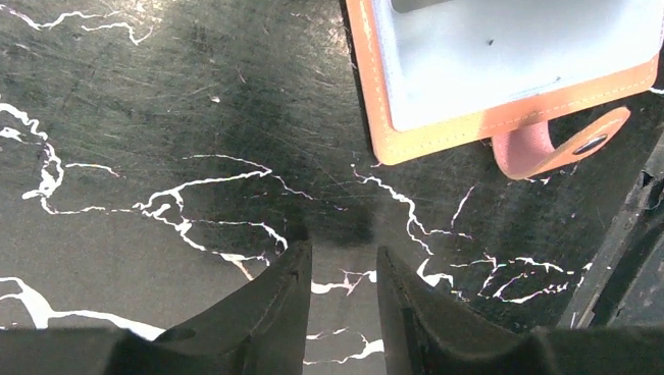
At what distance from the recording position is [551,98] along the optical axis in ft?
0.472

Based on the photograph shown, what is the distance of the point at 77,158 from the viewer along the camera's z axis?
12.6cm

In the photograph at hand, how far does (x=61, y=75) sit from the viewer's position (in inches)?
4.64

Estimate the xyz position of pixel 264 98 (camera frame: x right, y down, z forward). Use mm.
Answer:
(-19, -26, 131)

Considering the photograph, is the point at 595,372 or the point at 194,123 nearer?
the point at 595,372

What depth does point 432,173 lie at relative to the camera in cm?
15.2

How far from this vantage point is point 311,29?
12.7 centimetres

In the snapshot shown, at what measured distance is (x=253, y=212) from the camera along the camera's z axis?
14.3 centimetres

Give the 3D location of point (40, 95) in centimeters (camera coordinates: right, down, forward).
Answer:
(-7.7, -2.4, 11.9)

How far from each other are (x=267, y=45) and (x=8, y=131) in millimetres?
73

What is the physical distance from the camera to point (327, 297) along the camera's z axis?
16.1cm

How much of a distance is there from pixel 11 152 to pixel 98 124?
24 mm

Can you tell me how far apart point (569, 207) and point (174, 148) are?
14.7cm

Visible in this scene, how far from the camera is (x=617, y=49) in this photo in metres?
0.141

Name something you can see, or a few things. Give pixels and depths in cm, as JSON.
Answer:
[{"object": "worktop", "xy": [77, 106], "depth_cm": 12.1}]

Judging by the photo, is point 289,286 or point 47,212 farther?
point 47,212

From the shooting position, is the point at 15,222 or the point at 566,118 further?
the point at 566,118

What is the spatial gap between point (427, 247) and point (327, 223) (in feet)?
0.132
